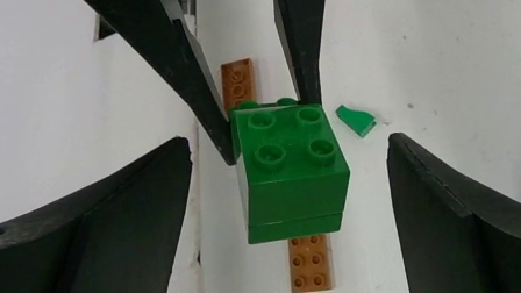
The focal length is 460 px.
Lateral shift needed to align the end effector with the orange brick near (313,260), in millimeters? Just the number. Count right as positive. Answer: 13
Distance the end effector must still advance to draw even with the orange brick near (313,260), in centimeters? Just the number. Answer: 5.2
